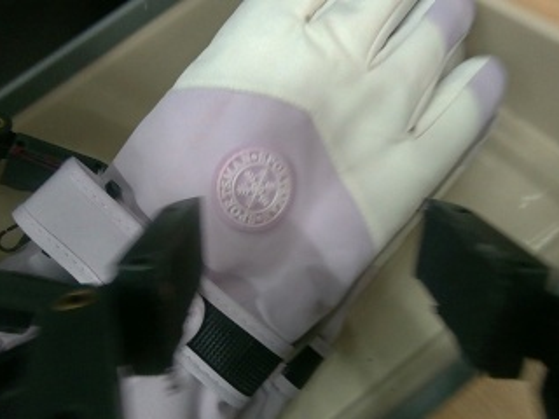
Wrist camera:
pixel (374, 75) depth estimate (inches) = 6
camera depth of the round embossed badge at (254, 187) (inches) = 5
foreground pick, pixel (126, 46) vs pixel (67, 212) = pixel (67, 212)
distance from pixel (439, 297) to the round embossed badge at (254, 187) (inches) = 3
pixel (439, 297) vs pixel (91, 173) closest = pixel (439, 297)
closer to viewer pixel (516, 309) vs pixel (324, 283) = pixel (516, 309)
